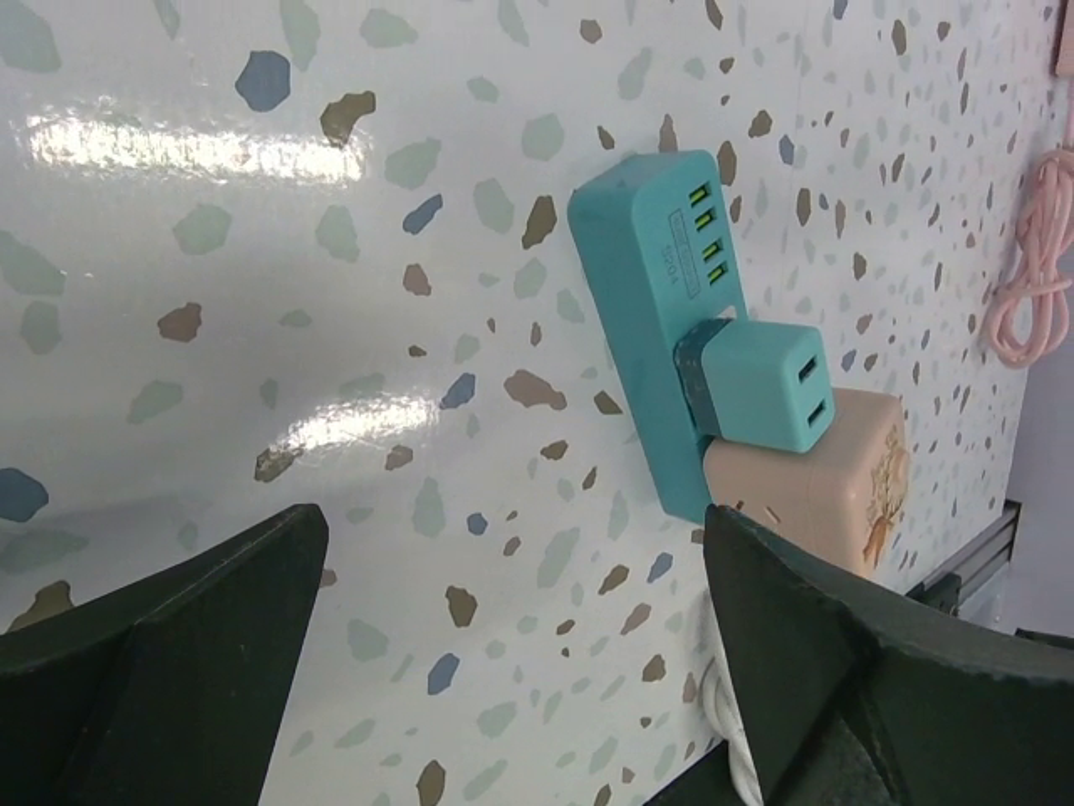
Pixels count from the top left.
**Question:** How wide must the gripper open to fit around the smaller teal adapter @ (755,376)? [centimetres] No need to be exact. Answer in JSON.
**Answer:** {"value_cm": 5}

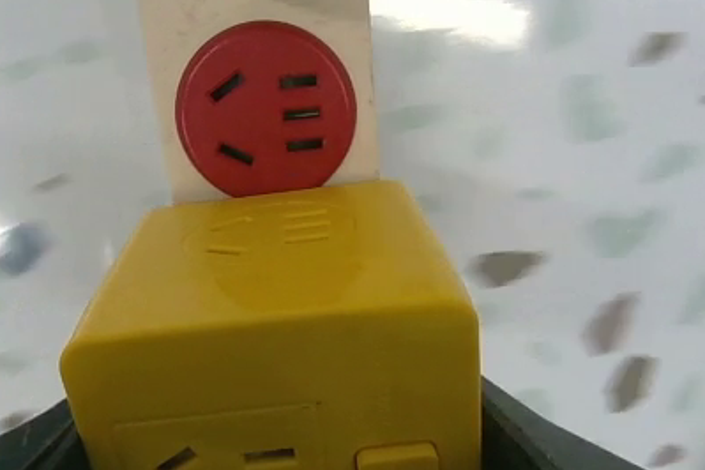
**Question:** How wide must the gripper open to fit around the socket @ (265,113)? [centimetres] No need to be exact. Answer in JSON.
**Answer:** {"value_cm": 4}

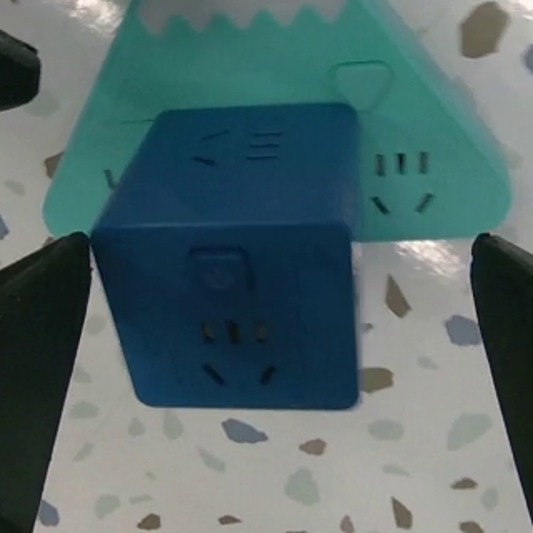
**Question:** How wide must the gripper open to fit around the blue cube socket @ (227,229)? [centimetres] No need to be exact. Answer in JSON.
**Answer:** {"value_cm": 6}

